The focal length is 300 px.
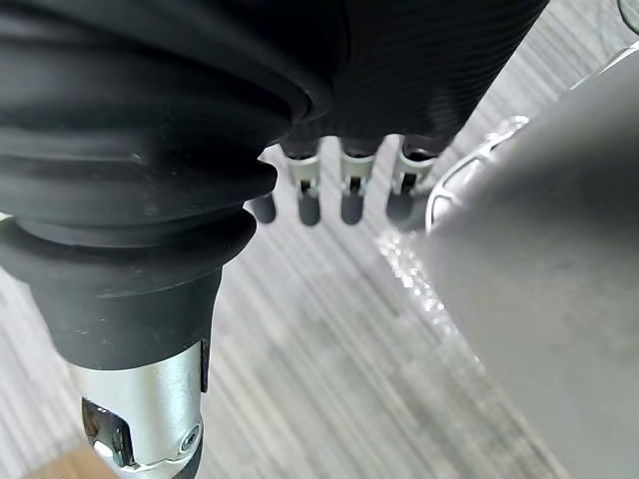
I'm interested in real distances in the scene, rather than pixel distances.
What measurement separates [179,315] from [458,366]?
1.974 ft

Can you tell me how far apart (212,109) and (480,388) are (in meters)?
0.649

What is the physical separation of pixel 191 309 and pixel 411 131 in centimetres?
8.5

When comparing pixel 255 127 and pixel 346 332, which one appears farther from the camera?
pixel 346 332

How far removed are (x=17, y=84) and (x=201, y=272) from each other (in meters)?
0.039

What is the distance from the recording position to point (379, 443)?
2.021 feet

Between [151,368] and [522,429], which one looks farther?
[522,429]

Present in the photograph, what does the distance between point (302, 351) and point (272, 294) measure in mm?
137

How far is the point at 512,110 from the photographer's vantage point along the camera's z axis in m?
0.511

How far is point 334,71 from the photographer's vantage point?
63 mm

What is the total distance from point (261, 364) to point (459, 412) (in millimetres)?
409

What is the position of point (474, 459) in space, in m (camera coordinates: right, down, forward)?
(0.302, 0.383, 0.561)

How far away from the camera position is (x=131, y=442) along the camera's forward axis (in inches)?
3.00

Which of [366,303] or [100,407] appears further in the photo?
[366,303]

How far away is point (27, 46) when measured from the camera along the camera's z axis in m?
0.034

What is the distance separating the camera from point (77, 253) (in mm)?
54

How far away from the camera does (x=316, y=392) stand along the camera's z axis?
2.132 feet

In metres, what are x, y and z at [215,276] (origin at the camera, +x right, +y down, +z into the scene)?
(-0.025, 0.006, 0.077)

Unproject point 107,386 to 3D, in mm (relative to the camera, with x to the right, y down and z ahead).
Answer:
(-49, 32, 72)

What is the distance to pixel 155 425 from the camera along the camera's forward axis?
78 mm

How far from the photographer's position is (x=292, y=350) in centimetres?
65.6
